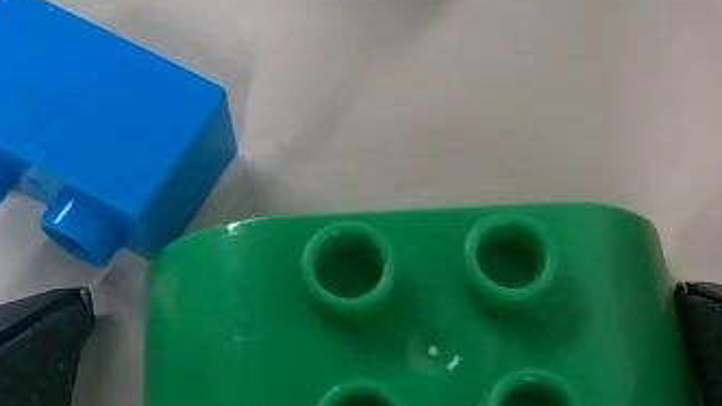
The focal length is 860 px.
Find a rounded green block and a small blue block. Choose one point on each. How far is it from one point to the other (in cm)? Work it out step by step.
Rounded green block: pixel (418, 368), depth ≈ 8.3 cm
Small blue block: pixel (77, 146), depth ≈ 9.6 cm
Gap in the image plane ≈ 4.3 cm
Depth gap = 9.6 - 8.3 = 1.3 cm
Straight-line distance = sqrt(gap in the image plane^2 + depth gap^2) = sqrt(4.3^2 + 1.3^2) = 4.5 cm
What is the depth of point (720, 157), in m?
0.113
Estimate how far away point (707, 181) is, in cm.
11.2
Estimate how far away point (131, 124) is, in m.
0.097
